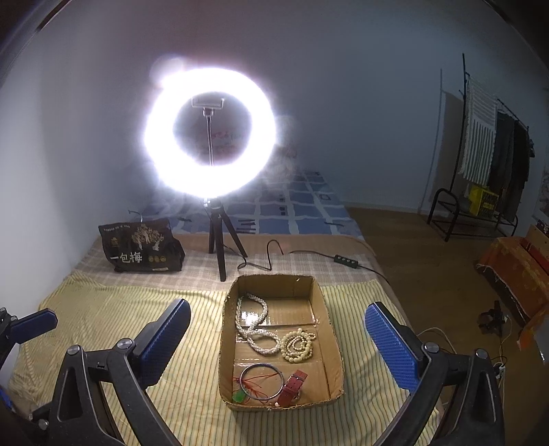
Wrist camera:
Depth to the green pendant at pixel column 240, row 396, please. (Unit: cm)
About 25.6 centimetres

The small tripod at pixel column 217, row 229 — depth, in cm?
About 49.2 centimetres

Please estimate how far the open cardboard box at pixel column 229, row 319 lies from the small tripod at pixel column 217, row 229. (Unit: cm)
About 22.4 centimetres

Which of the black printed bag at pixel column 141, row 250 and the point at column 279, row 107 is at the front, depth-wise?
The black printed bag at pixel column 141, row 250

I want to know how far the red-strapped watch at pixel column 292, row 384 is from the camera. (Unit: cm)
About 23.5 centimetres

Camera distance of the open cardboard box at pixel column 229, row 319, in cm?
About 35.6 centimetres

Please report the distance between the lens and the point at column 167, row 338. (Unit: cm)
About 8.2 centimetres

